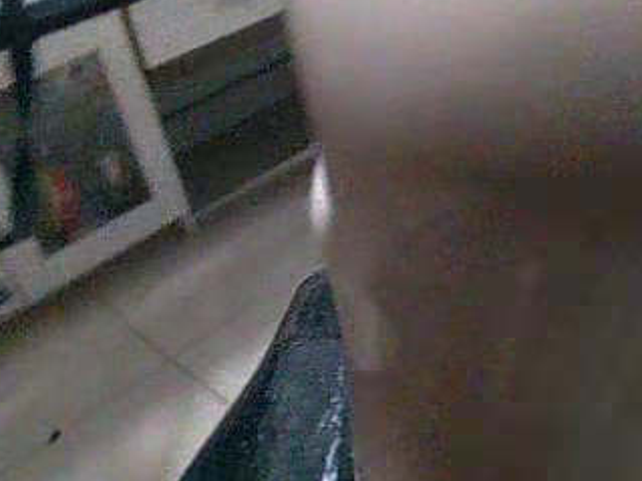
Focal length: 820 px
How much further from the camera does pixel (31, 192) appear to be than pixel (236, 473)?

59.7 centimeters

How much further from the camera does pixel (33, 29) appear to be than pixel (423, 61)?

59.7 centimeters

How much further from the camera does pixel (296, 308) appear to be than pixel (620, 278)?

2.6 centimeters

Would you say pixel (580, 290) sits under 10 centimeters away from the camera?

yes

